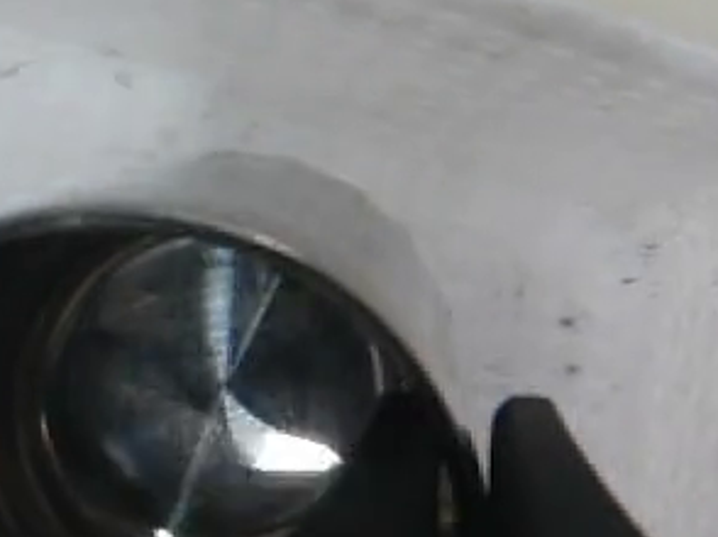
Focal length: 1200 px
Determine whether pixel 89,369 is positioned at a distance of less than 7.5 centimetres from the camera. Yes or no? no
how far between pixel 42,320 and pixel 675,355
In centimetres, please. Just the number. 16.4
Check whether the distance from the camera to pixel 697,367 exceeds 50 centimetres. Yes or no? no
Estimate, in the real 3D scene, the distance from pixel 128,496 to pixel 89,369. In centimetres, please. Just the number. 1.9
